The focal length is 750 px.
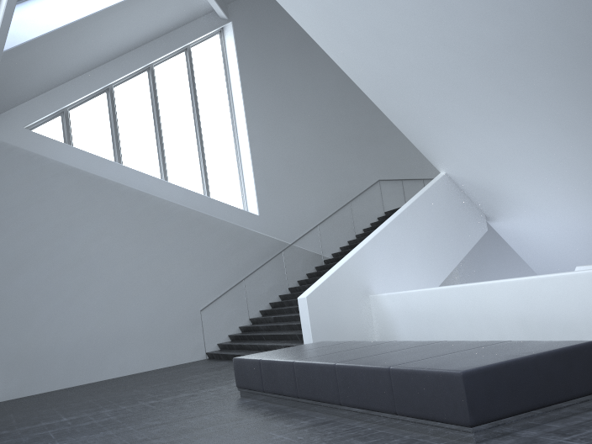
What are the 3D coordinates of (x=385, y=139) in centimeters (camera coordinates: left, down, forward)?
(-309, -286, 2555)

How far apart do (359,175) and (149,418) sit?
15366 millimetres

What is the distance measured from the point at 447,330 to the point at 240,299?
30.1 ft

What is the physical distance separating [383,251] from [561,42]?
6.51 m

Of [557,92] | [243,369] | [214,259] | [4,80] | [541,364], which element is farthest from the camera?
[214,259]

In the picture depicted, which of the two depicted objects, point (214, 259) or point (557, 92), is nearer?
point (557, 92)

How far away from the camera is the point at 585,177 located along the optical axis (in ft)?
44.9

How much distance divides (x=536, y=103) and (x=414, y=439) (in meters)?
7.72

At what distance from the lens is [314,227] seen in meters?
22.9

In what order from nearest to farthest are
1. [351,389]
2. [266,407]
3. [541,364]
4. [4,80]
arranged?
1. [541,364]
2. [351,389]
3. [266,407]
4. [4,80]

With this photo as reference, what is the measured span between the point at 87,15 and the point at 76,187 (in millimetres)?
4089

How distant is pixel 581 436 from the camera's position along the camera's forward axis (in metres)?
5.48

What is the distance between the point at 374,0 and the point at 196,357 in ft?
36.0

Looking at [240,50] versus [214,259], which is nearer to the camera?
[214,259]

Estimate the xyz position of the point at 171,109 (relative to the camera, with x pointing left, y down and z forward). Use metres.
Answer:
(3.47, -3.16, 21.13)

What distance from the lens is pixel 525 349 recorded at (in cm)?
657

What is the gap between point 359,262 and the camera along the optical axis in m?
15.0

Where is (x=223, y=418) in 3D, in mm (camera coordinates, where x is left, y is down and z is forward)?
(877, 2382, 9204)

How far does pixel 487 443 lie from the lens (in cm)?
576

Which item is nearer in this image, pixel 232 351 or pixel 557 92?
pixel 557 92

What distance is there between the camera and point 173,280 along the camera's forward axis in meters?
19.6

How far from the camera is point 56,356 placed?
57.3ft

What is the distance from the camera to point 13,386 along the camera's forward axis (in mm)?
16781
